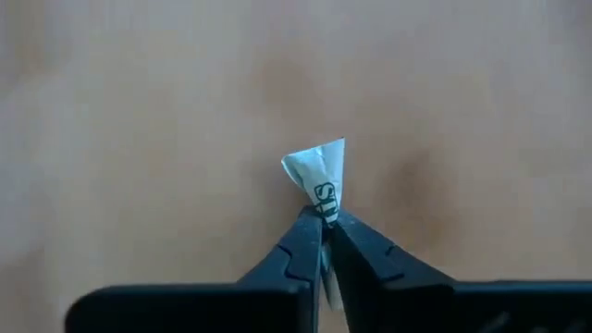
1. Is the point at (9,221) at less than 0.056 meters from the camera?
No
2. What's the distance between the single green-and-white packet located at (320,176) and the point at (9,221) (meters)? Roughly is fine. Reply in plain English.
distance from the single green-and-white packet located at (320,176) to the point at (9,221) is roughly 0.11 meters
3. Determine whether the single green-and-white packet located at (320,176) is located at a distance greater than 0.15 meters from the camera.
No
